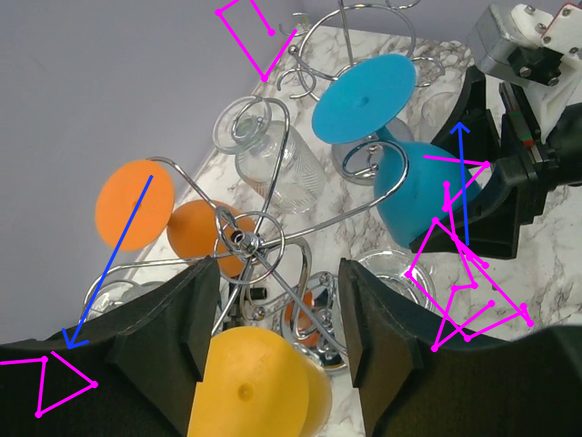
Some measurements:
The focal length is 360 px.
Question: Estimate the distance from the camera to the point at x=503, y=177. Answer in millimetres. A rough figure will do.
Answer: 221

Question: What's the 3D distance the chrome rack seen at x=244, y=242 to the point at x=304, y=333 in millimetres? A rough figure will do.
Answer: 317

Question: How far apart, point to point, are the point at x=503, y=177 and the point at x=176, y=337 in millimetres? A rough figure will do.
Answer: 213

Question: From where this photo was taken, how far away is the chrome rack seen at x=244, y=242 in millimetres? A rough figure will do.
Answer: 248

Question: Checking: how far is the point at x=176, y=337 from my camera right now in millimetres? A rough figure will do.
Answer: 97

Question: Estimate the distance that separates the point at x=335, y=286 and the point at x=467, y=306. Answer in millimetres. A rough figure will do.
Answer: 191

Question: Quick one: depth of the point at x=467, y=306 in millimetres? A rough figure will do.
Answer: 500

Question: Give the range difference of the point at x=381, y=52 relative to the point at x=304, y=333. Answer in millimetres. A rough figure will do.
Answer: 220

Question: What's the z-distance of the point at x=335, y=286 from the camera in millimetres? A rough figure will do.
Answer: 561

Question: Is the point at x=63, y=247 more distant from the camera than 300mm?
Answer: Yes

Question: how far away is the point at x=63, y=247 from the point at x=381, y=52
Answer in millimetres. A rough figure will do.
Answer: 701

